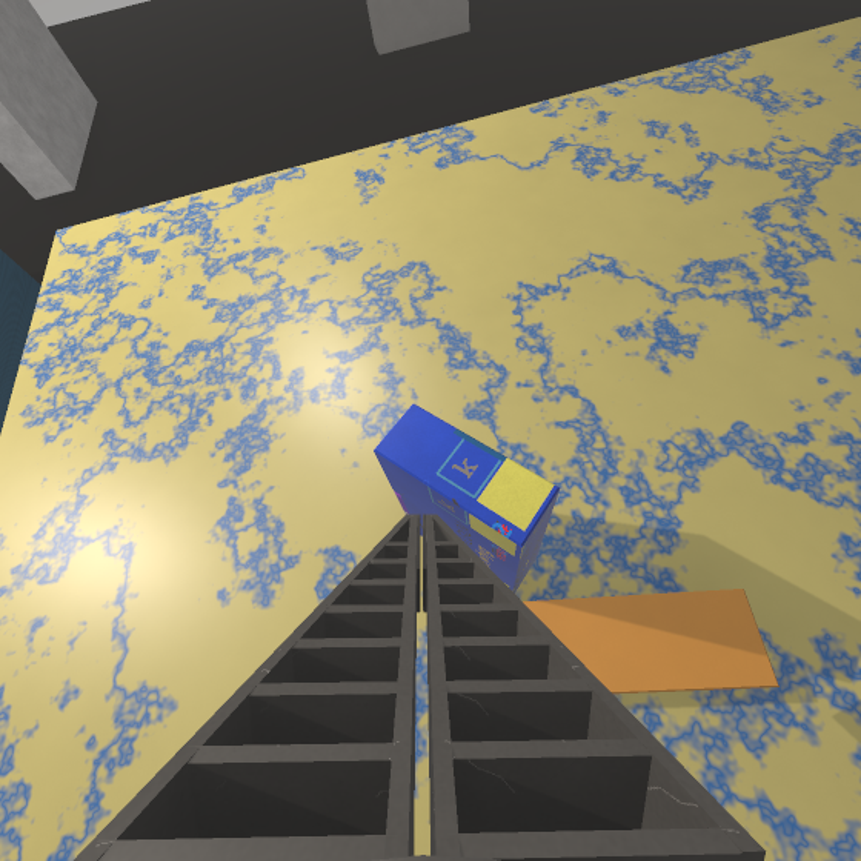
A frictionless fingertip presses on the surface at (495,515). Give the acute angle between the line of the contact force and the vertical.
1 deg.
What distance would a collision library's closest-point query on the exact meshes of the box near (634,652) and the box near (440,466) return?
0.5cm.
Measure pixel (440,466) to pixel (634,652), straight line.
14.4cm.
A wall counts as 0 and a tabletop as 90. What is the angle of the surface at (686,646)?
90 deg.
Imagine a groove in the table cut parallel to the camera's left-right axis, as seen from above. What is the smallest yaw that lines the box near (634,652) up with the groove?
2 deg.
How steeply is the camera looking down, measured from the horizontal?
60 deg.
